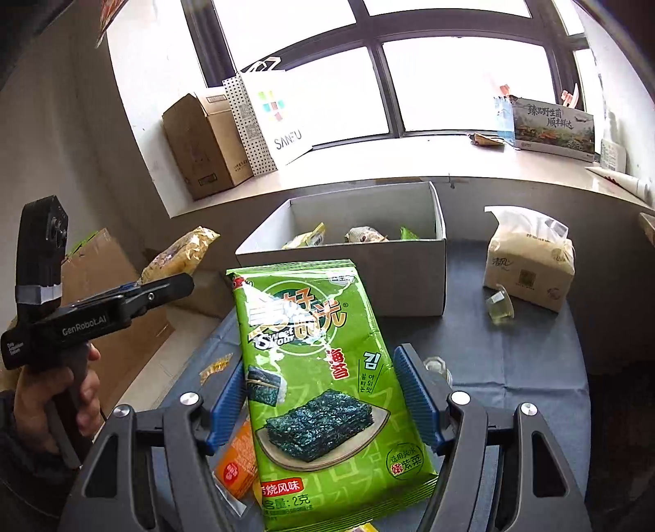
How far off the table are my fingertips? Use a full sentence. To bring its tips level with the table, the hand must descend 15.8 cm.
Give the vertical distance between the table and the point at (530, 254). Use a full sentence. Measured up from the table, the point at (530, 254) is at 7.7 cm.
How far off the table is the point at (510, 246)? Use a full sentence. Relative to the table, the height of the point at (510, 246) is 7.7 cm.
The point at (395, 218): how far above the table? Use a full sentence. Measured up from the table, the point at (395, 218) is at 5.6 cm.
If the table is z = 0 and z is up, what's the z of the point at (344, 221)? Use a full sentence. The point at (344, 221) is 5.8 cm above the table.
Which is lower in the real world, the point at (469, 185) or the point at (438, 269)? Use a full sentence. The one that's lower is the point at (438, 269).
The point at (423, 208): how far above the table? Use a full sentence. The point at (423, 208) is 7.3 cm above the table.
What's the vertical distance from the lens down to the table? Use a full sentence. The camera is 26.3 cm above the table.
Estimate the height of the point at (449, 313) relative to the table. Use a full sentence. Measured up from the table, the point at (449, 313) is at 0.0 cm.
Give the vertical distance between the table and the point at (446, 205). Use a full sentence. Relative to the table, the height of the point at (446, 205) is 6.9 cm.
